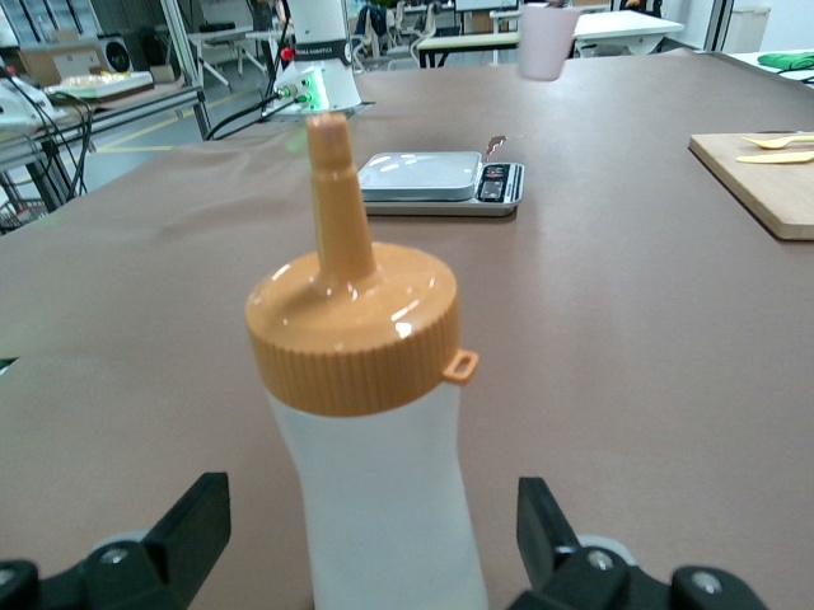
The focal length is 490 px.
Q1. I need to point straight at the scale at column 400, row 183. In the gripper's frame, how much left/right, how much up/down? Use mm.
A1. In the end effector's frame, pointing the fingers straight at the scale at column 400, row 183 calls for a shift of 3 millimetres to the right and 153 millimetres up.

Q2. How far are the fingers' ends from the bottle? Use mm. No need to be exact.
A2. About 78 millimetres.

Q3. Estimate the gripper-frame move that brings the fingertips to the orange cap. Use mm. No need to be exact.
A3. Move the gripper 1 millimetre to the left, 61 millimetres up and 54 millimetres back.

